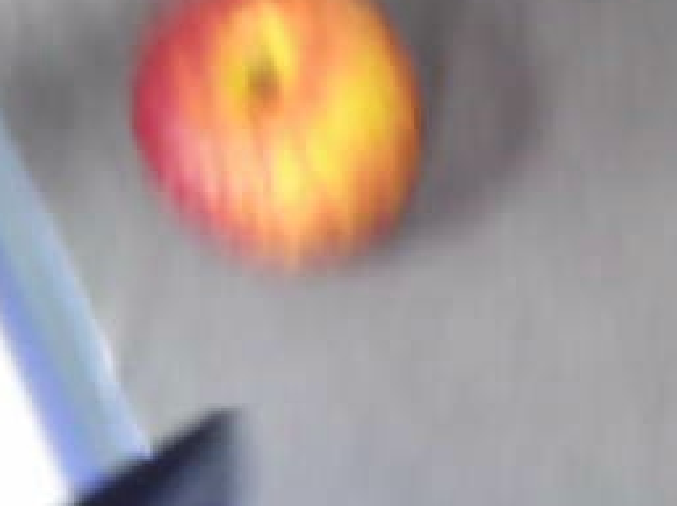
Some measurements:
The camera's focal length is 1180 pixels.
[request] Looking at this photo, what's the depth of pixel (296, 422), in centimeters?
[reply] Roughly 34.9 centimeters.
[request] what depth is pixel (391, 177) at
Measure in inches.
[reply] Roughly 12.4 inches.
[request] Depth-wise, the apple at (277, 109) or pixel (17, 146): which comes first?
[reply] The apple at (277, 109).
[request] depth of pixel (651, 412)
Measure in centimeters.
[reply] Roughly 31.5 centimeters.
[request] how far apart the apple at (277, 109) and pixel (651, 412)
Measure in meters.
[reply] Roughly 0.128 meters.
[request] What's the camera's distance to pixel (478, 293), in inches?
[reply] Roughly 13.3 inches.
